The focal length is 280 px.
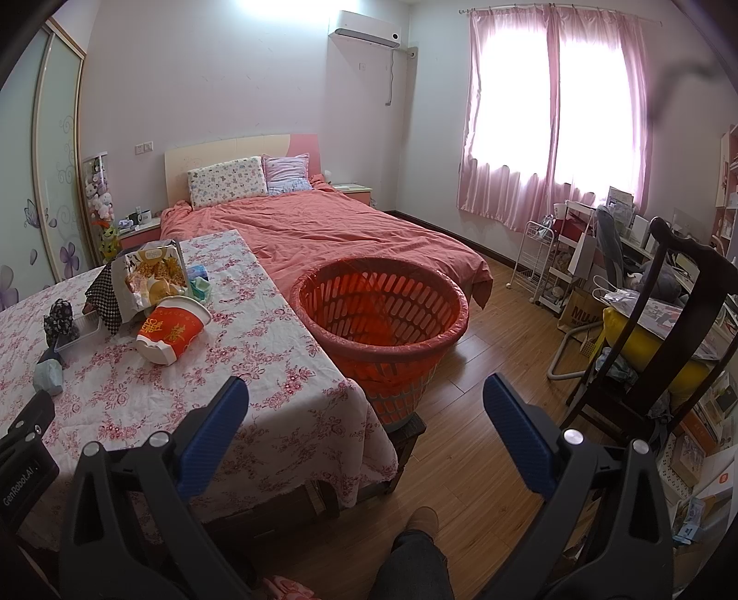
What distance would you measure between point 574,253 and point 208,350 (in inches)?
78.19

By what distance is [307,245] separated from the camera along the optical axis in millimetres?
1276

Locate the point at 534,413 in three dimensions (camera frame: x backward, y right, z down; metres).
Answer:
(-0.076, 0.055, 0.037)

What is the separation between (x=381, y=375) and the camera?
353mm

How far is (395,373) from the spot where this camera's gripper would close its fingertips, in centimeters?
22.8

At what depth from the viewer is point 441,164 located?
2.740 metres

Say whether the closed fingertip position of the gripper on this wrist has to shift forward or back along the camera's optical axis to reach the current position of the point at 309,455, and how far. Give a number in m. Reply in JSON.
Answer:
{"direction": "forward", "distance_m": 0.150}

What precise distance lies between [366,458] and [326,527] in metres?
0.621

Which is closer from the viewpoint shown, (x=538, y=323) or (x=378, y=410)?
(x=378, y=410)

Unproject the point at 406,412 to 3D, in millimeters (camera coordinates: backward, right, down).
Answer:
(-483, 71, 201)

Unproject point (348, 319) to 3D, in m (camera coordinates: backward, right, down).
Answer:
(-0.599, -0.039, 0.037)

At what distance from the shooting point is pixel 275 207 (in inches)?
75.14

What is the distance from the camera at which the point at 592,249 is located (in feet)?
4.379

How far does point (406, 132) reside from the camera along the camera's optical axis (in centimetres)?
296.4

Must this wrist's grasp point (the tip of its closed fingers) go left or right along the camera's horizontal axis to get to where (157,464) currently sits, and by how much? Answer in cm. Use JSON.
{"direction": "left", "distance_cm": 5.7}

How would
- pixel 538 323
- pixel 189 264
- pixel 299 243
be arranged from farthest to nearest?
pixel 538 323, pixel 299 243, pixel 189 264

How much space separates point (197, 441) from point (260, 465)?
22.8 cm

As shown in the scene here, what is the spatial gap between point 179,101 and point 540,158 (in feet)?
10.231

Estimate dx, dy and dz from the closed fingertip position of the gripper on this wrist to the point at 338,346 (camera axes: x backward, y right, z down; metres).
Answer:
(-0.210, -0.036, 0.018)

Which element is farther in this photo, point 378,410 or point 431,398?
point 431,398

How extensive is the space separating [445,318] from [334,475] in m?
0.316

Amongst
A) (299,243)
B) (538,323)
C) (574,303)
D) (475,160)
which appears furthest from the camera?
(475,160)

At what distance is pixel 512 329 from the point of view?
159.9cm

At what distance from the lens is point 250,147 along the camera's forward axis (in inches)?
83.91

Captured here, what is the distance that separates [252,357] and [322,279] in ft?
0.816

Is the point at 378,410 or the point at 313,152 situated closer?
the point at 378,410

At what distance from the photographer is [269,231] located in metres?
1.465
